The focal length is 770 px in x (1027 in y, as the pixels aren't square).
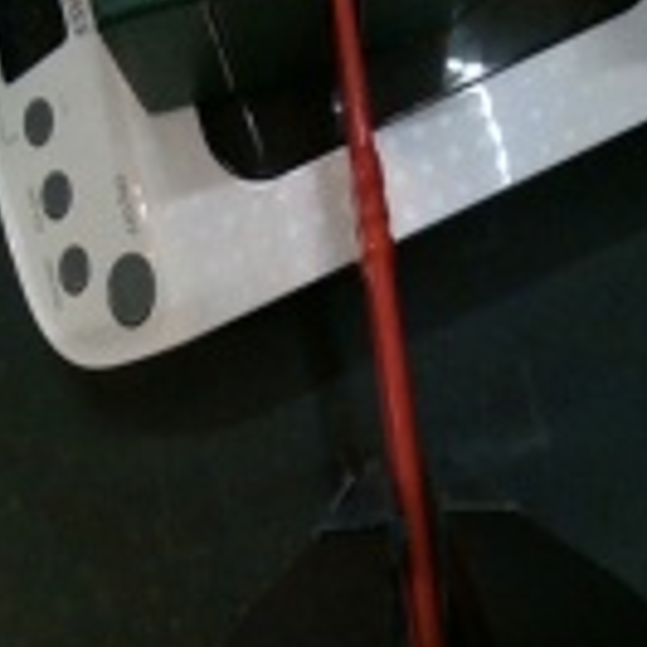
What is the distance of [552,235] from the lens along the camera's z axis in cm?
19.4

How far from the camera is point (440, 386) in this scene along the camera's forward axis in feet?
0.623

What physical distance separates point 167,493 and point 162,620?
2.3 cm

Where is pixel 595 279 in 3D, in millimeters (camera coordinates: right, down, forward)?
(70, -8, 192)

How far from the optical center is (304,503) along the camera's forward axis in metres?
0.189

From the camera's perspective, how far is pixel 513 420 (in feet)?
0.616

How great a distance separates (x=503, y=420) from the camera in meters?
0.188

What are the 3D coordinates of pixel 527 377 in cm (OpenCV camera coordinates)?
(5.2, 1.0, 18.9)

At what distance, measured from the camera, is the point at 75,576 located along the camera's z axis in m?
0.191

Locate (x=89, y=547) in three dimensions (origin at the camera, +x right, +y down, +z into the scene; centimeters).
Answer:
(-5.8, 4.2, 19.2)

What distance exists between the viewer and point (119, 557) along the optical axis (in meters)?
0.191

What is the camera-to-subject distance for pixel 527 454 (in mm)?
186

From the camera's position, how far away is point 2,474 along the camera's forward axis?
0.196 m
